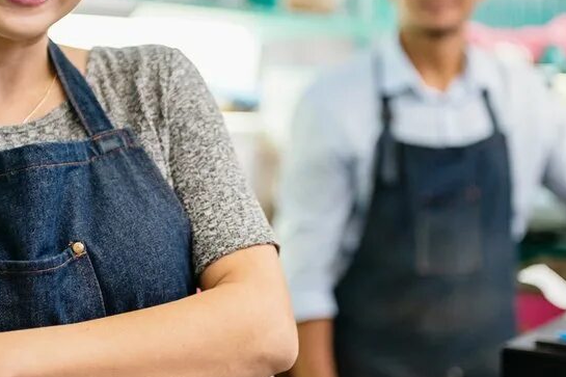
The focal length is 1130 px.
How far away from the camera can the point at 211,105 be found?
1364 millimetres

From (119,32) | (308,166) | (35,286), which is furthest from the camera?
(119,32)

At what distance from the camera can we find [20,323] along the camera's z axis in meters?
1.17

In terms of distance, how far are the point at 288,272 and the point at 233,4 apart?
121 cm

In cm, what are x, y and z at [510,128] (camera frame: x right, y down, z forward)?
(50, -13, 248)

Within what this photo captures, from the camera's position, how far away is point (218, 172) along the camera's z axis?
4.29 feet

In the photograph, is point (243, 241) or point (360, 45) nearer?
point (243, 241)

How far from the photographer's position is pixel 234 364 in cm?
119

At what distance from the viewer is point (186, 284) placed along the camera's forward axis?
4.19 ft

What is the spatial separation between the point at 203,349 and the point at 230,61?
2.78m

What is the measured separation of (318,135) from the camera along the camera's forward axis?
236 centimetres

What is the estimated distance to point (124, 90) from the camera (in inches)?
52.7

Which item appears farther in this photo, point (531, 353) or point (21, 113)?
point (531, 353)

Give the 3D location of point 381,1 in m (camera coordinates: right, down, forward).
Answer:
(0.35, -0.66, 4.00)

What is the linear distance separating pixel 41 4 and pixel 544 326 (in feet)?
2.83

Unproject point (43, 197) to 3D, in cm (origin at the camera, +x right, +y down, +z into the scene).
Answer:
(-26, 1, 120)

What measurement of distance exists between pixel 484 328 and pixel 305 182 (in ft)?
1.60

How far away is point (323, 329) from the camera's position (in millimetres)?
2284

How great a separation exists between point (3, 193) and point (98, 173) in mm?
111

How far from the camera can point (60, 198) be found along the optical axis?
3.99ft

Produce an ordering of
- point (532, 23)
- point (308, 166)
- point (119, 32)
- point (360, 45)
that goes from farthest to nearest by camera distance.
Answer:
point (532, 23), point (360, 45), point (119, 32), point (308, 166)

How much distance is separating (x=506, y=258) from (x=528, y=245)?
121cm
